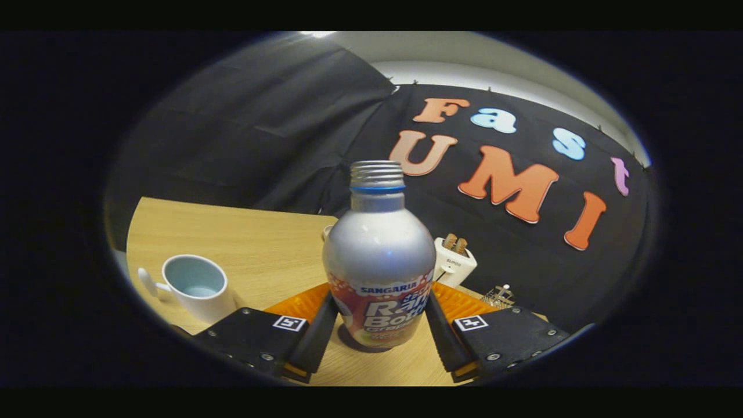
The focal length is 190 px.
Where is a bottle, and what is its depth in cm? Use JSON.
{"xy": [378, 250], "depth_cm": 8.5}
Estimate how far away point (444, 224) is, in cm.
74.8
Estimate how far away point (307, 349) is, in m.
0.06
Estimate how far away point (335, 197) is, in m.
0.95
